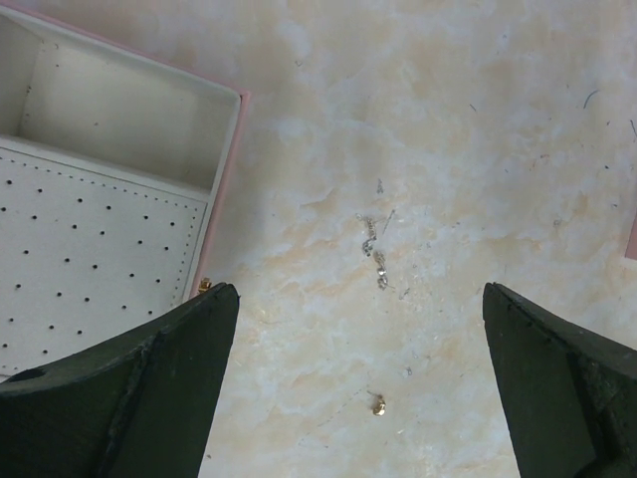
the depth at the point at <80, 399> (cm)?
7.1
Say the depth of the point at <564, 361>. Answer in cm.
8.5
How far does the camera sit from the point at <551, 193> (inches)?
12.9
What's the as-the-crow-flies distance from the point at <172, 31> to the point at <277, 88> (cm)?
6.9
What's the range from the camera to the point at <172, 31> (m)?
0.266
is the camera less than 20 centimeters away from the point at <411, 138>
No
